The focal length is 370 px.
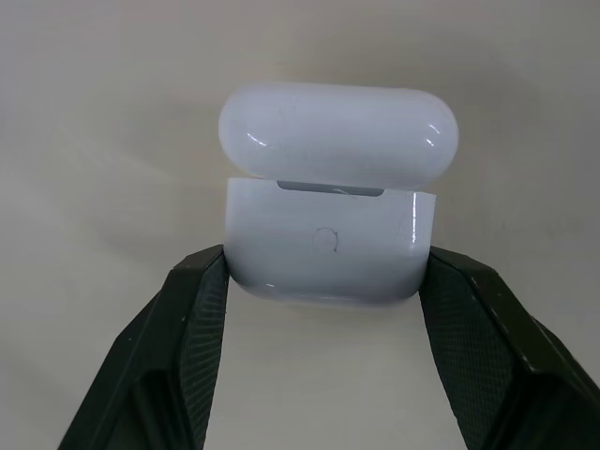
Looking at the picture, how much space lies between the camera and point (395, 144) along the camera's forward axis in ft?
0.232

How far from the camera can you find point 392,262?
8.3 cm

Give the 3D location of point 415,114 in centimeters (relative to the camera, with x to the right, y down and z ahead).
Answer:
(2.2, -2.1, 7.0)

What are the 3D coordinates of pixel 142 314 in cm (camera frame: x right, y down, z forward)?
(-2.9, 1.6, 6.8)

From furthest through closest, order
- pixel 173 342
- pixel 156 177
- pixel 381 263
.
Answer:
pixel 156 177 → pixel 381 263 → pixel 173 342

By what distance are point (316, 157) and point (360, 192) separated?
0.015m

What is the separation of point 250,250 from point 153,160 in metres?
0.048

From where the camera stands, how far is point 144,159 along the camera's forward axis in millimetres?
113

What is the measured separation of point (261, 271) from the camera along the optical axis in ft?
0.286

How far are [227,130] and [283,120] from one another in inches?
0.46

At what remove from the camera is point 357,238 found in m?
0.083

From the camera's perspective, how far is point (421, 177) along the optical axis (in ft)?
0.245

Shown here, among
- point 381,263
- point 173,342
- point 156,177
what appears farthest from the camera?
point 156,177

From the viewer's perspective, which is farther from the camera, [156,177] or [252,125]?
[156,177]

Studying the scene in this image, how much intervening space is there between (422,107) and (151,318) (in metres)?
0.064

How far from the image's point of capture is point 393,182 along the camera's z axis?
7.7cm

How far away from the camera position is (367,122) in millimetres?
70

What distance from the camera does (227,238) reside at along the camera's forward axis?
89mm

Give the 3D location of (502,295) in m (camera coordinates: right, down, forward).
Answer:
(0.038, 0.013, 0.067)

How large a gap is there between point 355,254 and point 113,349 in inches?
2.01

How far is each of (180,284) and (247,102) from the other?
3.8cm
